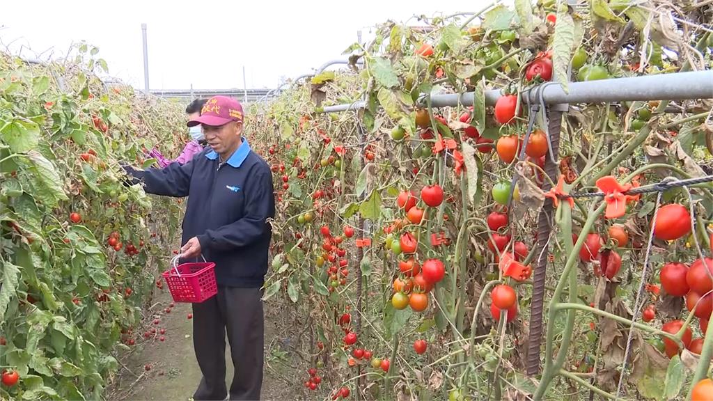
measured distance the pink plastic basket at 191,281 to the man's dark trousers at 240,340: 0.50 m
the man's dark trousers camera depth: 3.56 m
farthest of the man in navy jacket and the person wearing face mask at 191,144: The person wearing face mask
